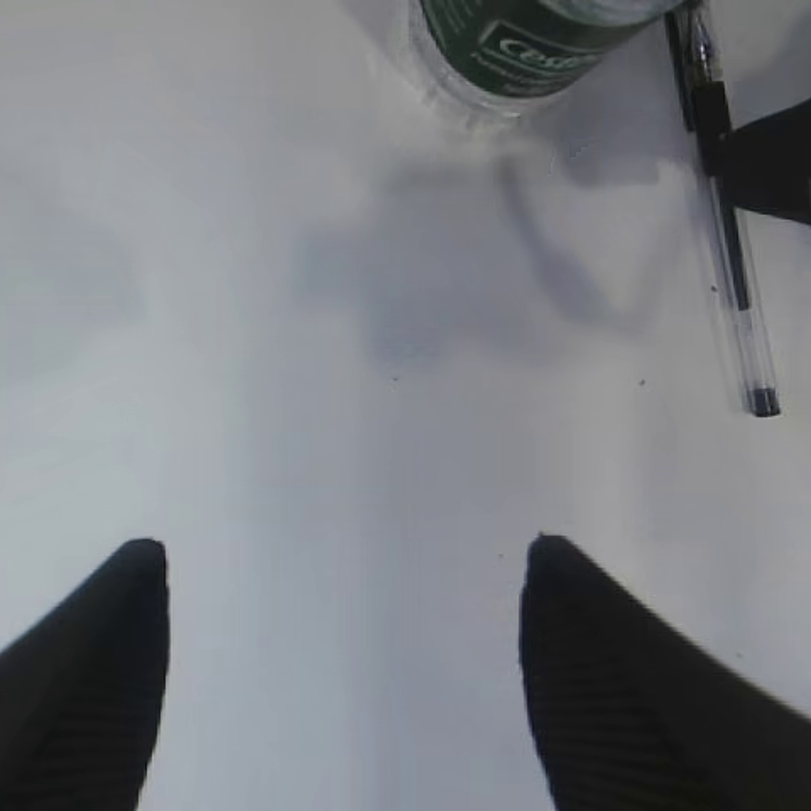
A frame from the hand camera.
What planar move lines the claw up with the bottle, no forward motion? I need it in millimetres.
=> right by 40 and up by 72
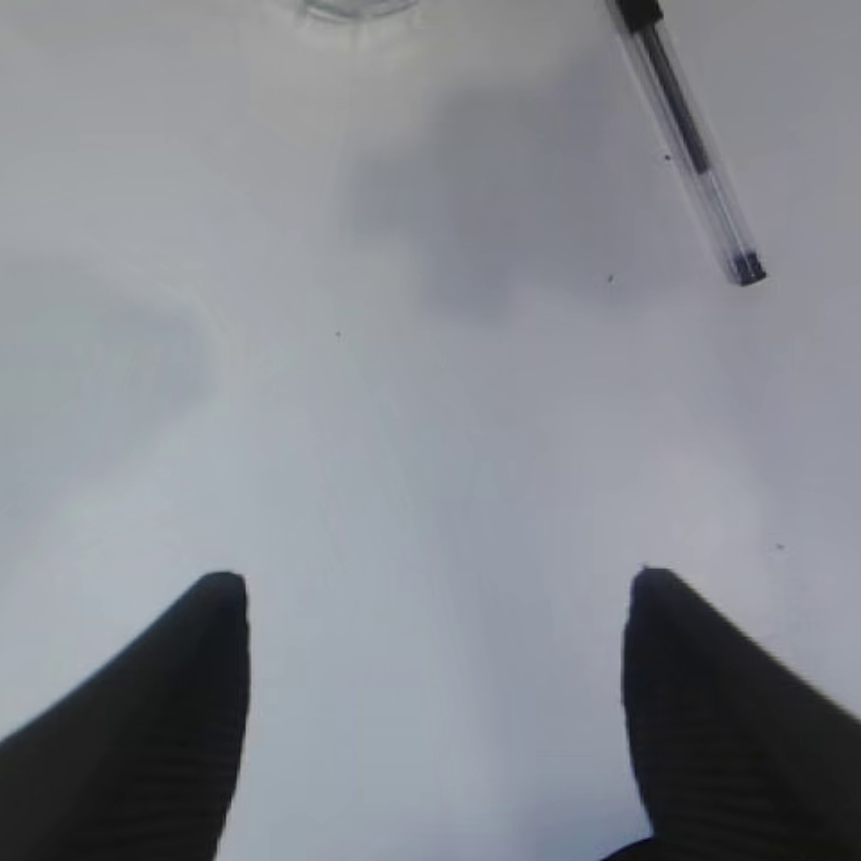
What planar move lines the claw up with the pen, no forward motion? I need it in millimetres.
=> right by 73 and up by 62
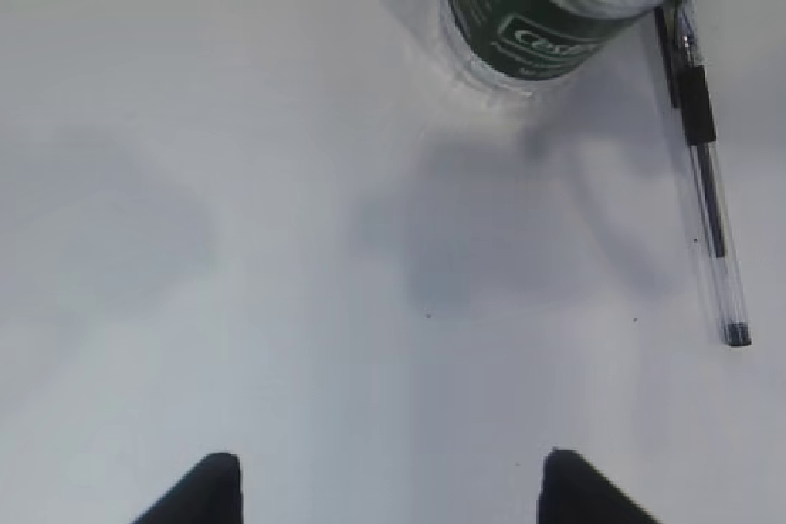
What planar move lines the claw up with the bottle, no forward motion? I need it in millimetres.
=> right by 40 and up by 72
